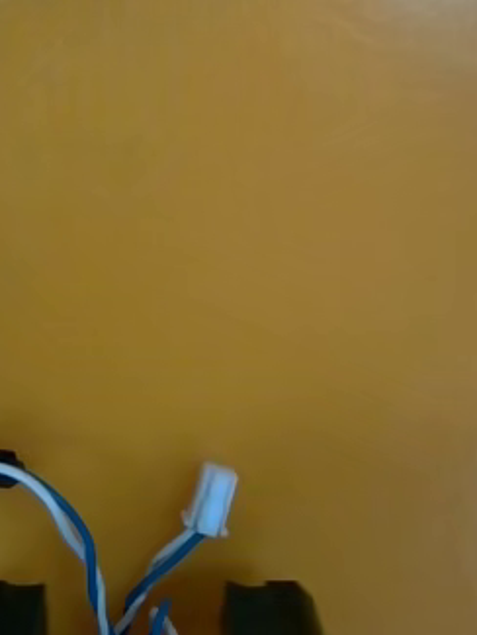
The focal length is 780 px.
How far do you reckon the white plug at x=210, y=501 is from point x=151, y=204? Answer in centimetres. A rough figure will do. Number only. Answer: 4
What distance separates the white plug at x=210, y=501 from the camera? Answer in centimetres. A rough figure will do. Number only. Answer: 11
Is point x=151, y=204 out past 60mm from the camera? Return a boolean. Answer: True
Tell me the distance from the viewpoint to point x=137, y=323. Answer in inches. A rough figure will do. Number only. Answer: 4
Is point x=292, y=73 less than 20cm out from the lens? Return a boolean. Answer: True
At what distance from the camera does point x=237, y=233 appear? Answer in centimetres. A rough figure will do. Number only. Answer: 10
